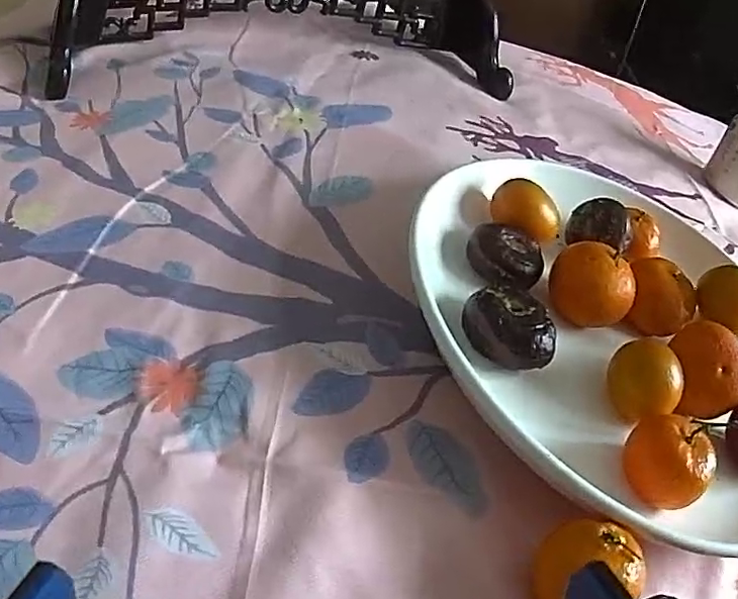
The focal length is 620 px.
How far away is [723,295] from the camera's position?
0.294 meters

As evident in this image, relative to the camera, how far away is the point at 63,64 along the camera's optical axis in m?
0.384

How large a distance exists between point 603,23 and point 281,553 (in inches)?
49.22

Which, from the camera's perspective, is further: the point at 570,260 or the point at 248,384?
the point at 570,260

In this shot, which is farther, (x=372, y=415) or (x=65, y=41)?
(x=65, y=41)

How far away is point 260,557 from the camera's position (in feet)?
0.610

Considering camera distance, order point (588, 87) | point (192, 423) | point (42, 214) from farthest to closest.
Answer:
point (588, 87) > point (42, 214) > point (192, 423)

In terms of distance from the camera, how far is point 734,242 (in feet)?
1.500

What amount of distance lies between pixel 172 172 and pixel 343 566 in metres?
0.242

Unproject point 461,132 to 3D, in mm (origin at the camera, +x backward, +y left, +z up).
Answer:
(-446, -69, 124)

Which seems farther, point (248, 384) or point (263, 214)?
point (263, 214)

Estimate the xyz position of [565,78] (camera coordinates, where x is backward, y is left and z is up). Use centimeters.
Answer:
(-64.8, -22.2, 25.4)

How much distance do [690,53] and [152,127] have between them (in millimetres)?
1140

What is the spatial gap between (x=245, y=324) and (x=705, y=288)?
239 millimetres

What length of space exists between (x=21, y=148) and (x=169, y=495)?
25.8 cm

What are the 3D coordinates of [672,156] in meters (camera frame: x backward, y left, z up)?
(-0.567, -0.307, 0.153)

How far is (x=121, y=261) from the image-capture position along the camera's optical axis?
27.6cm

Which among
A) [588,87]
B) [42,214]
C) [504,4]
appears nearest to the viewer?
[42,214]

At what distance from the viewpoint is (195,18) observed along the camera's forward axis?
50.9 centimetres

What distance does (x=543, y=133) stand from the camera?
49.9 centimetres

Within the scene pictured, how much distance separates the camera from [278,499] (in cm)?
20.3

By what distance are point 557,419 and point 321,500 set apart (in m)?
0.112

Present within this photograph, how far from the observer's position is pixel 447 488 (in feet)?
0.734
